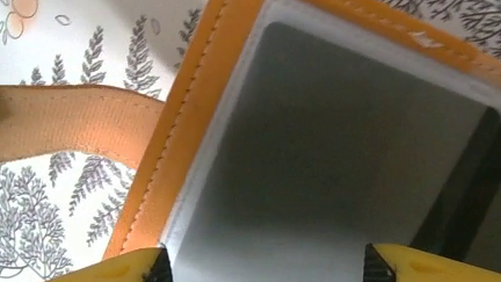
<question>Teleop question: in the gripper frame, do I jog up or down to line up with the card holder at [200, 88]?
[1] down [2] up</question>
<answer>2</answer>
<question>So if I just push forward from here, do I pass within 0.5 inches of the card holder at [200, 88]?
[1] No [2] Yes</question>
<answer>1</answer>
